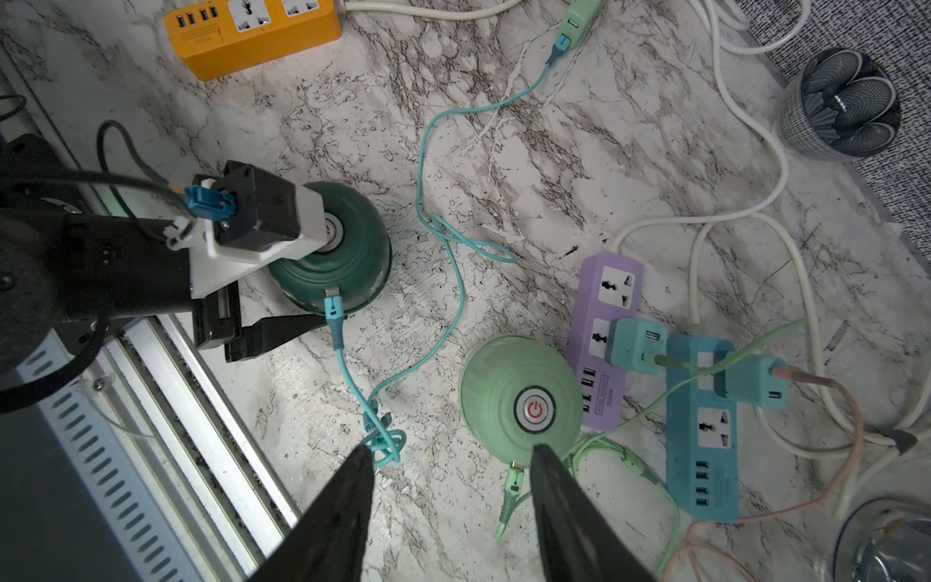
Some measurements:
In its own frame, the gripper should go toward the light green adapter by 0.13 metres right and 0.17 metres up.
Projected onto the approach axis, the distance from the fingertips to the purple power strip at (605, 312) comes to 0.21 metres.
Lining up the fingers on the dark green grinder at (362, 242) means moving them 0.07 metres left and 0.01 metres up.
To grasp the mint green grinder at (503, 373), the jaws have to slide right.
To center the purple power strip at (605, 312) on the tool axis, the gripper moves 0.15 metres right and 0.08 metres down.
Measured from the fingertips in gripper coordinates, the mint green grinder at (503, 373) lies 0.03 metres right, 0.06 metres down and 0.11 metres forward.
